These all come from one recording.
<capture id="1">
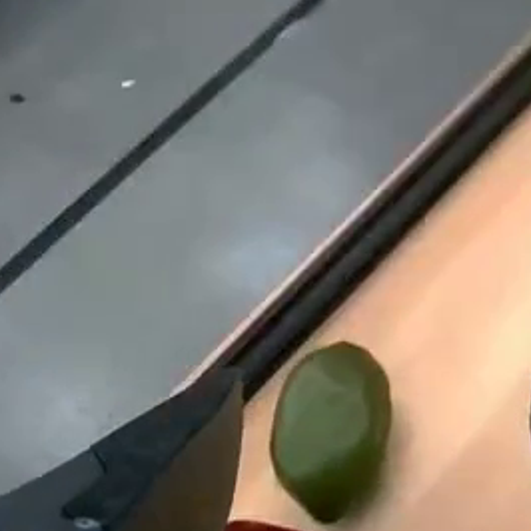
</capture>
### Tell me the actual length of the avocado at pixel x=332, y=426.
About 7.8 cm.

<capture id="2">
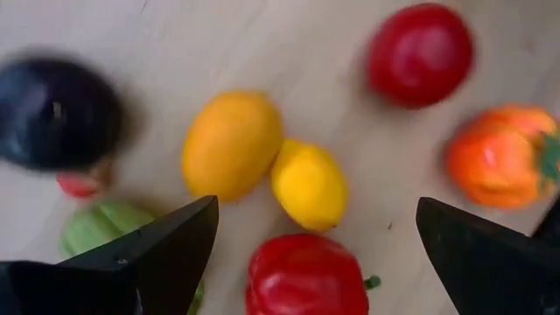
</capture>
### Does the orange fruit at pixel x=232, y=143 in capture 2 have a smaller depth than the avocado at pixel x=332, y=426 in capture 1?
Yes.

